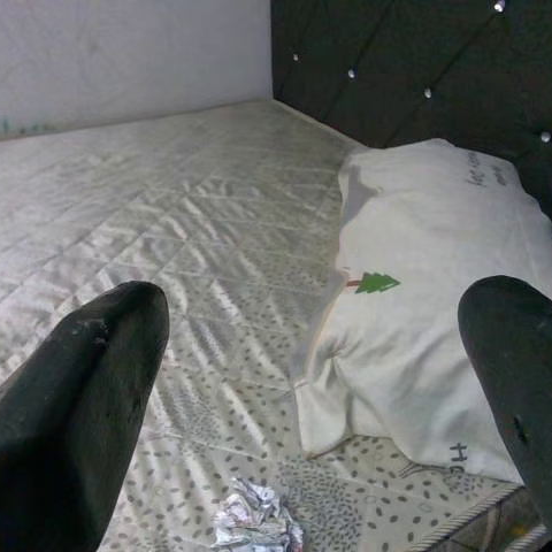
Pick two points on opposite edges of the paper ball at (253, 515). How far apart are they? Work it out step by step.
Real span ≈ 7.2 cm
Opposite edges: (215, 515), (290, 515)
Span in the image = 290 - 215 = 75 px
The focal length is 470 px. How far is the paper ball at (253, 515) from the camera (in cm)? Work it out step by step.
Depth = focal length × real span / span in the image = 470 × 7.2 / 75 = 45.1 cm
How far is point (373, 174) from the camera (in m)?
0.766
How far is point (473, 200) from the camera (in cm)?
62.6
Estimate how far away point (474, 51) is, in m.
0.876
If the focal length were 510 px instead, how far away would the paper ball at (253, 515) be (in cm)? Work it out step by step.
Depth = focal length × real span / span in the image = 510 × 7.2 / 75 = 49.0 cm
